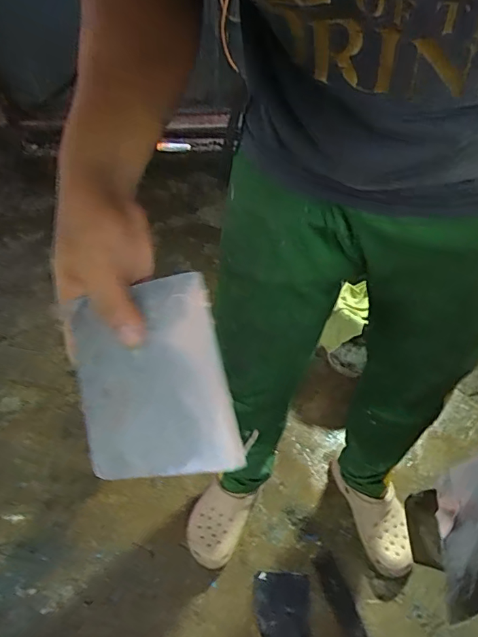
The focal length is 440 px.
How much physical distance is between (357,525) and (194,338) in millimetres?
863

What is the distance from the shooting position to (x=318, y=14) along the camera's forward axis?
27.3cm

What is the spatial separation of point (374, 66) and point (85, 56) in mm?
224

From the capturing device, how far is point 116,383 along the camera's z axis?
28.9 centimetres

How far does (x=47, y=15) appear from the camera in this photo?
0.418 m

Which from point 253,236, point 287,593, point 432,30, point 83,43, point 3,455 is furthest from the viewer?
point 3,455

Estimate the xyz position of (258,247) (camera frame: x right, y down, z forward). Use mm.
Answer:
(24, -89, 551)

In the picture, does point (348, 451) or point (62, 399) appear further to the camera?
point (62, 399)

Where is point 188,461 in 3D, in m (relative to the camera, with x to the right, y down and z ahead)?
(-0.034, 0.094, 0.290)

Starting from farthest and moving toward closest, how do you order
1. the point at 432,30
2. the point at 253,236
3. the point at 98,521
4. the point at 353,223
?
the point at 98,521 > the point at 253,236 > the point at 353,223 > the point at 432,30

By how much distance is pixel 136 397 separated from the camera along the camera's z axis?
293 mm

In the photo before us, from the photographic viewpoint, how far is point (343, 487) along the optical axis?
106.5 cm

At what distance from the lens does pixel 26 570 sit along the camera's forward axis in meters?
0.966

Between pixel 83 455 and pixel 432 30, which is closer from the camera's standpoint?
pixel 432 30

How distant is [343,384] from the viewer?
1296mm

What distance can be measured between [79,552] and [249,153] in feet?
3.079

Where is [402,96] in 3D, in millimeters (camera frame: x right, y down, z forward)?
(112, -153, 307)

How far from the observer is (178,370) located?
315 mm

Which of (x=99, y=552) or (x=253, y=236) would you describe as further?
(x=99, y=552)

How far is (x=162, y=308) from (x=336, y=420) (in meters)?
1.048

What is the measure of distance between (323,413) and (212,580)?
521 mm

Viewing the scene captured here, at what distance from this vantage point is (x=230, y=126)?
543mm

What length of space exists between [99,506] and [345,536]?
57.6 centimetres
